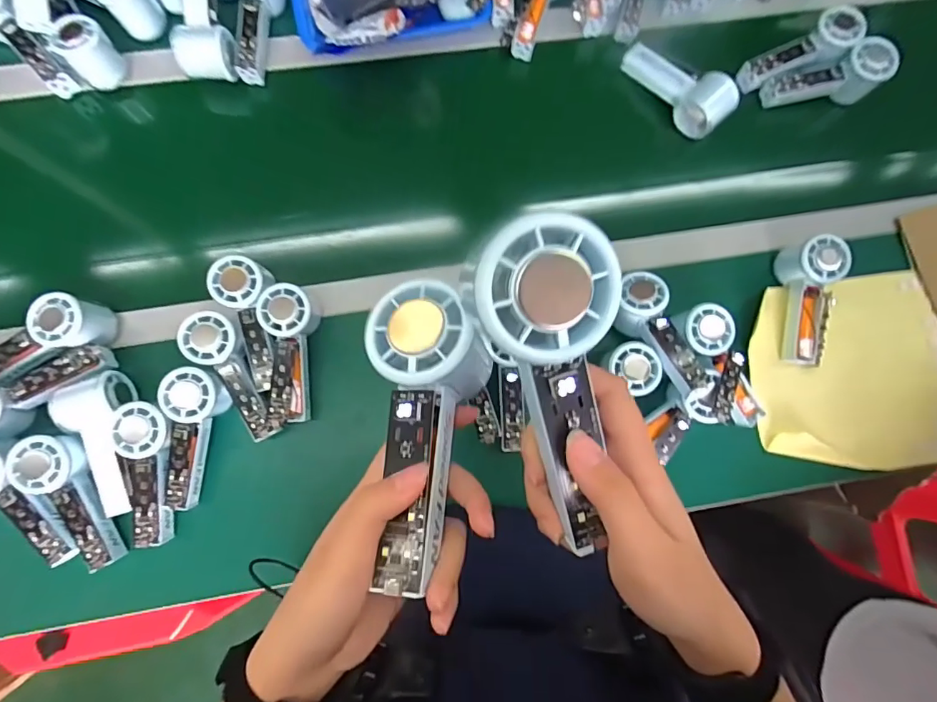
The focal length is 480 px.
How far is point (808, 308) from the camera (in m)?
0.546
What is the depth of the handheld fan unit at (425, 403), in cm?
24.8
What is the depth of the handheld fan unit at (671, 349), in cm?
54.1
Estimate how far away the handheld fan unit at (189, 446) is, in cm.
52.3
